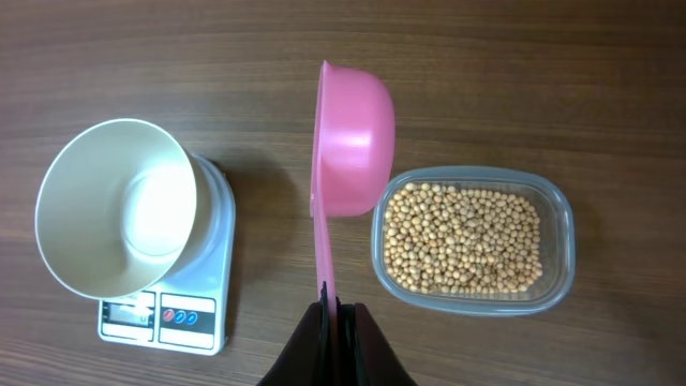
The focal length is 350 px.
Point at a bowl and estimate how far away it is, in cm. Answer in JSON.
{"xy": [508, 181], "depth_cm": 29.3}
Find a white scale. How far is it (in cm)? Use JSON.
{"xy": [169, 317], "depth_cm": 37.7}
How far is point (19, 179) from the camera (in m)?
0.464
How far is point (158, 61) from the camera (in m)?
0.458
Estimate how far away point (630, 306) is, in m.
0.321
